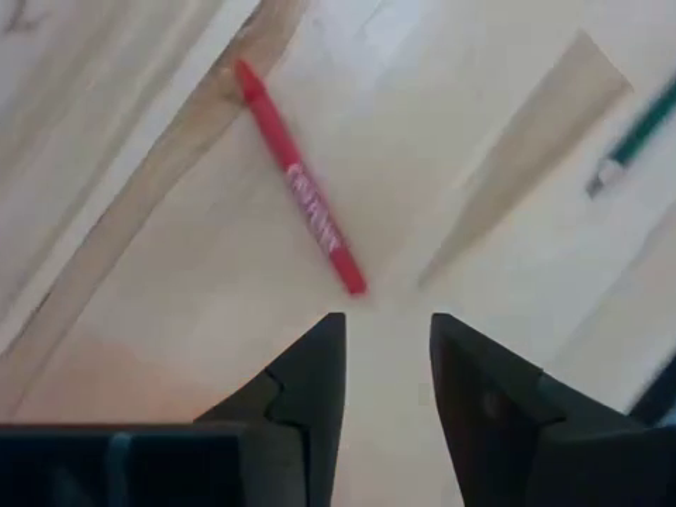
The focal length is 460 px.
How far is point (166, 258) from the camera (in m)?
0.160
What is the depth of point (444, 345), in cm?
8.9
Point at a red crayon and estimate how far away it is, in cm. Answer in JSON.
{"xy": [299, 196], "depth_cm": 16.3}
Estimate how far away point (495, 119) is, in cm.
17.4
